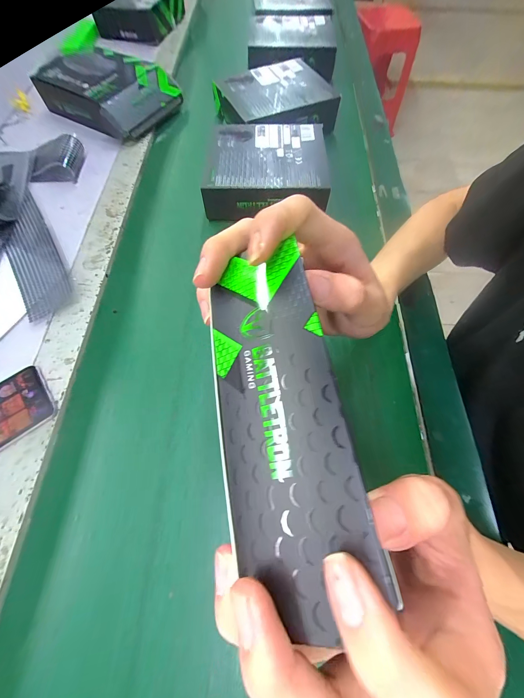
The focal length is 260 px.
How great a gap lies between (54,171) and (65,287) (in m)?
0.223

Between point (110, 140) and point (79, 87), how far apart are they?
0.265 ft

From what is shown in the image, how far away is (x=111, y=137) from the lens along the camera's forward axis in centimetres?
48.0

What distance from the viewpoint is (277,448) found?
100 mm

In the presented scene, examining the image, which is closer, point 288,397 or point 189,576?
point 288,397

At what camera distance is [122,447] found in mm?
287

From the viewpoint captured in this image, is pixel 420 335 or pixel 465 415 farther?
pixel 420 335

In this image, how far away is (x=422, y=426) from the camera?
0.298 metres

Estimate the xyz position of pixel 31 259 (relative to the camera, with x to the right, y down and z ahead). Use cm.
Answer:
(-32.8, -12.8, 37.3)

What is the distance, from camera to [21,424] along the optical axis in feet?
0.921

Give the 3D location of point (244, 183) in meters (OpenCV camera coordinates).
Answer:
(-0.024, -0.235, 0.370)

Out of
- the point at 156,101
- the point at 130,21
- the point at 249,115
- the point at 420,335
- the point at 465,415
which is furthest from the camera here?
the point at 130,21

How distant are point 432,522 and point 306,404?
6.0cm

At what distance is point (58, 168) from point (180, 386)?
417 mm

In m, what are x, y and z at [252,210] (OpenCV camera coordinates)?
(-0.014, -0.206, 0.389)

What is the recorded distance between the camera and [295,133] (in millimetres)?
415

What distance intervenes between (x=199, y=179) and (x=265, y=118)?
0.230 m

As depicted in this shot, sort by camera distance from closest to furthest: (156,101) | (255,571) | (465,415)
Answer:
(255,571), (465,415), (156,101)

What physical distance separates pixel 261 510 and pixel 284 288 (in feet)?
0.298

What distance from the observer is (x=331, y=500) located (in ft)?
0.285

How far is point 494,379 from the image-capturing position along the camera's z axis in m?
0.268

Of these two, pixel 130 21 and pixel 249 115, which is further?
pixel 130 21

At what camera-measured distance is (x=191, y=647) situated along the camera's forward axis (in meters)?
0.220
